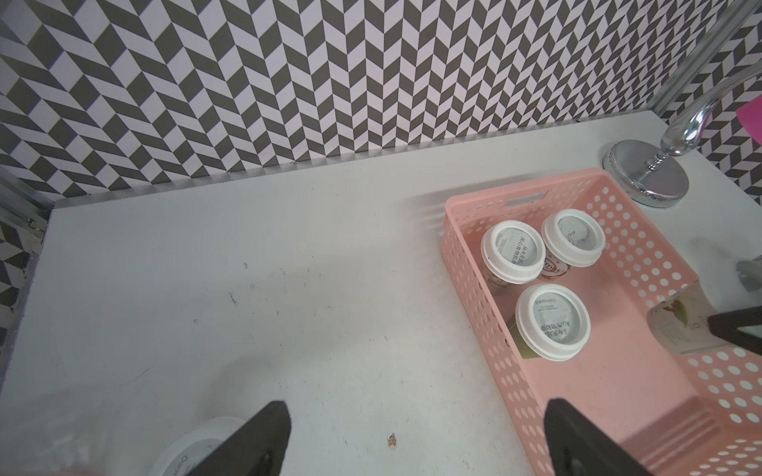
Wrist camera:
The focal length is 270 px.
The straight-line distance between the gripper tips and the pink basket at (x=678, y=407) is sixteen inches.
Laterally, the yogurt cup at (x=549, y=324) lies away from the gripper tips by six inches right.
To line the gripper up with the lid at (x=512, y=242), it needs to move five inches right.
